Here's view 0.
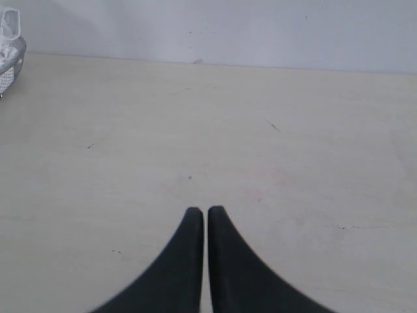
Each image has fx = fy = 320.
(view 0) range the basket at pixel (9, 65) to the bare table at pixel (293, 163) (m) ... 0.483
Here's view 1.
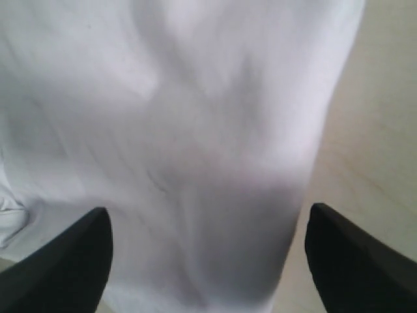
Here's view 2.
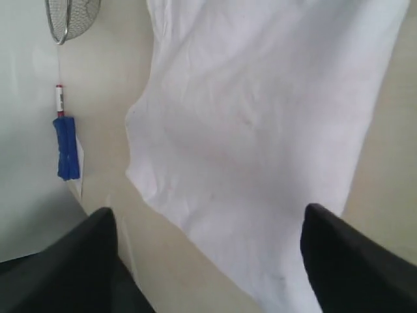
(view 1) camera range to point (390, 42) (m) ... 0.110
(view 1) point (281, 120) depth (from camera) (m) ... 0.136
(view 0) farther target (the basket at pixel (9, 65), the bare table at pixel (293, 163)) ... basket
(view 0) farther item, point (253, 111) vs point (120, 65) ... point (120, 65)
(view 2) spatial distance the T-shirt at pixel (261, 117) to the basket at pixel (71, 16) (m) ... 0.369
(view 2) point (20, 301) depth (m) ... 0.063
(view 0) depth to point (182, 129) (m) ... 0.487
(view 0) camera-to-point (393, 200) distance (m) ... 0.355
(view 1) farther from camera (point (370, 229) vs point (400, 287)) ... point (370, 229)
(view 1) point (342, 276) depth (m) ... 0.095
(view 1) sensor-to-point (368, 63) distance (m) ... 0.115
